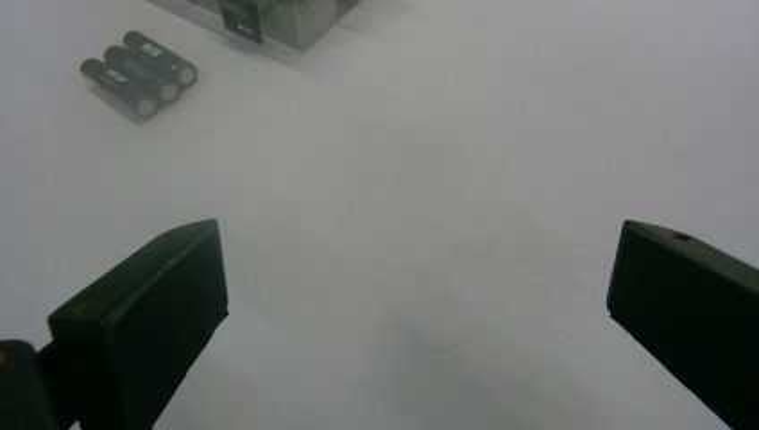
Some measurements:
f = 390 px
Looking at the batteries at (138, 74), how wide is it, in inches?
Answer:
~2 in
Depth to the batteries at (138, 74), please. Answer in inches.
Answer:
~8 in
